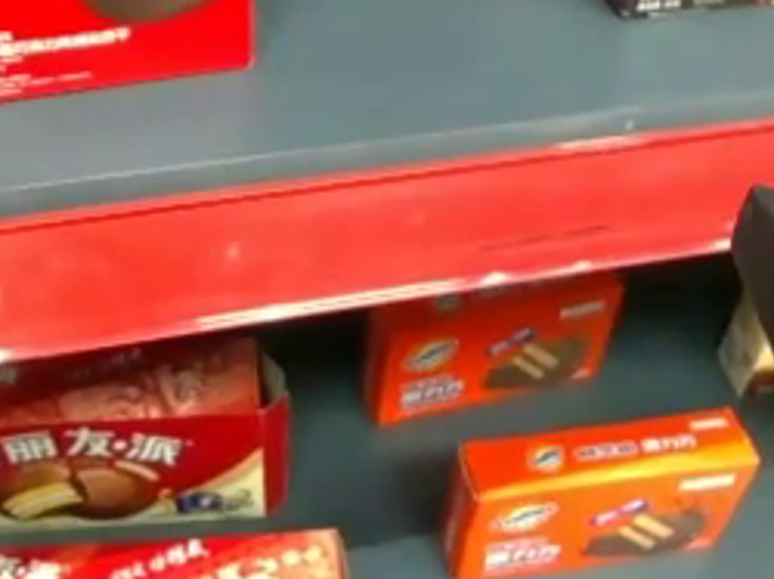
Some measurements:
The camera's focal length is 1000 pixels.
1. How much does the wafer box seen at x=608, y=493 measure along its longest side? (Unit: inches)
about 6.9 in
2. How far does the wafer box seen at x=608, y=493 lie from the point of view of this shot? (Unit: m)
about 0.569 m
